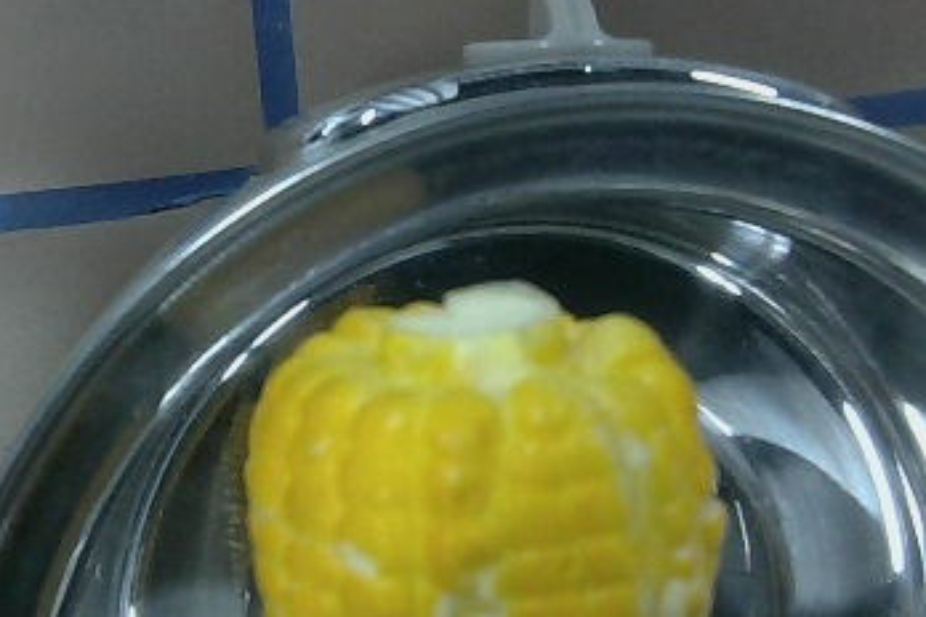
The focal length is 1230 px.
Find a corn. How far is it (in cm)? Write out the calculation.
Position in the image: (488, 522)
Endpoints: (264, 602), (709, 602)
Size in the image = 709 − 264 = 445 px
Real size ≈ 4.9 cm
Depth = focal length × real size ÷ size in the image = 1230 × 4.9 ÷ 445 = 13.5 cm
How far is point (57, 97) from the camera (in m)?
0.317
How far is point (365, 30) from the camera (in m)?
0.323
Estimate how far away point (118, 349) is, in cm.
18.6
